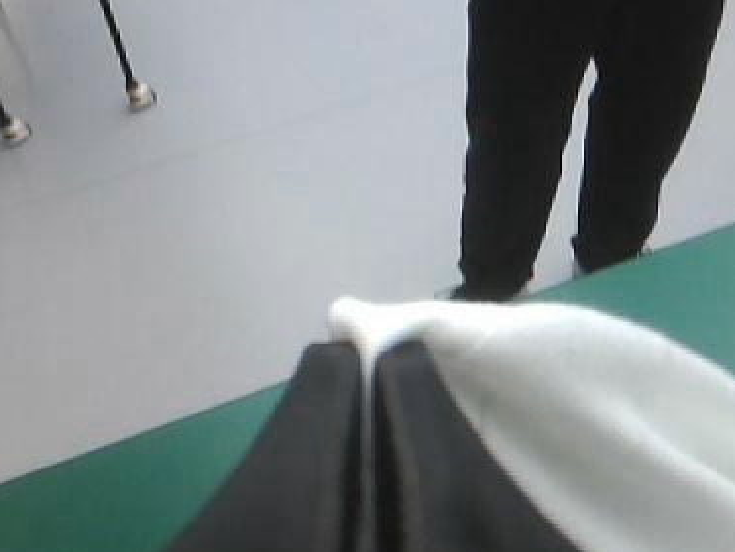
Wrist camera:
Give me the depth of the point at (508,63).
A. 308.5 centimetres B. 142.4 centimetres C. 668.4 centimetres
B. 142.4 centimetres

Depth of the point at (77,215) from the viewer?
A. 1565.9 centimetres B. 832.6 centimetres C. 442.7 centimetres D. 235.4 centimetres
D. 235.4 centimetres

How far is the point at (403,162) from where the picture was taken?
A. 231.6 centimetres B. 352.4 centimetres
A. 231.6 centimetres

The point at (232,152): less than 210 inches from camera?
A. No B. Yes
B. Yes

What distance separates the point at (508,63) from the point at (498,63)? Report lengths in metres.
0.016 metres

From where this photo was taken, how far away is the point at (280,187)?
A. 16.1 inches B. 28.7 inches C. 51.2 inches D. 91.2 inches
D. 91.2 inches

